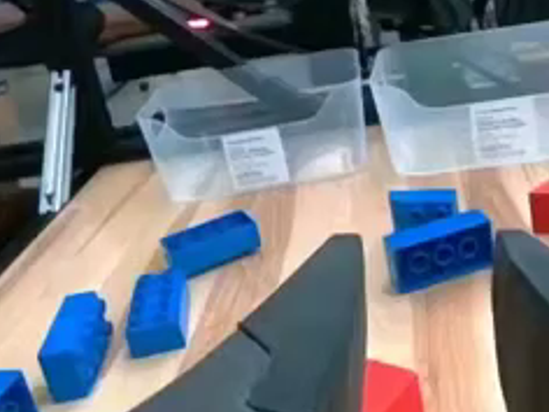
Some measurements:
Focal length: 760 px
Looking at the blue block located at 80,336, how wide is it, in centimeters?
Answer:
3 cm.
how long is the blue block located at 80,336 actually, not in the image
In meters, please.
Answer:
0.07 m.
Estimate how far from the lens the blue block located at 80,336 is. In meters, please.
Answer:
0.42 m.
